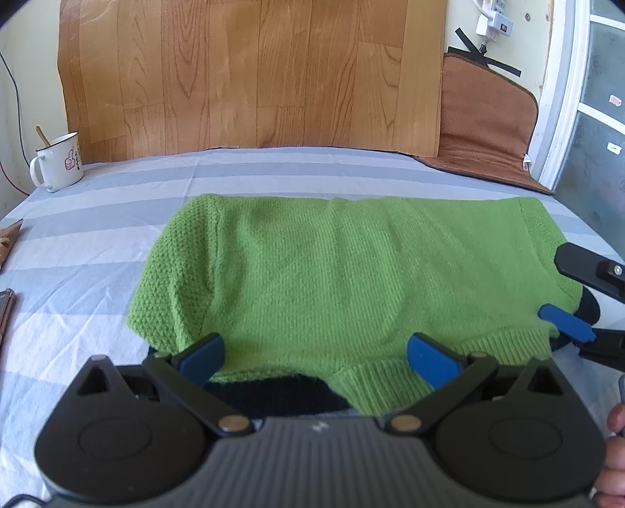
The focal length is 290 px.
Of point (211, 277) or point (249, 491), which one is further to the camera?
point (211, 277)

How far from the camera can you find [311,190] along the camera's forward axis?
347mm

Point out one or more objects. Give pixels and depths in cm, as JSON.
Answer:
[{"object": "striped sheet", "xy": [97, 242], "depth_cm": 23.5}]

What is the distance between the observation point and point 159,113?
0.428 m

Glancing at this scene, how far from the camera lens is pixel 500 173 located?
50.8 centimetres

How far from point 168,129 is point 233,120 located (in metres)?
0.129

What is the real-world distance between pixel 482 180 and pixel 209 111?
51.9 cm

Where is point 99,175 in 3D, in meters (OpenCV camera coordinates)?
(-0.381, -0.160, 0.380)

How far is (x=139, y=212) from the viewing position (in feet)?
0.925

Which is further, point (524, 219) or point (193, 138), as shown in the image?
point (193, 138)

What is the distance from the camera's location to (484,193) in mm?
416

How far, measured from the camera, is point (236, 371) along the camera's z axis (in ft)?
0.471

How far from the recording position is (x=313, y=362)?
0.150m

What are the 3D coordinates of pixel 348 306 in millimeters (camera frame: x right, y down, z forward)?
(17, 23, 172)

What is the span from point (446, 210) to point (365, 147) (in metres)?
0.351

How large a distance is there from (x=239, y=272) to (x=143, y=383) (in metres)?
0.108

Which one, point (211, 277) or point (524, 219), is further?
point (524, 219)

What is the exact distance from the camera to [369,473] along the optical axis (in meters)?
0.044
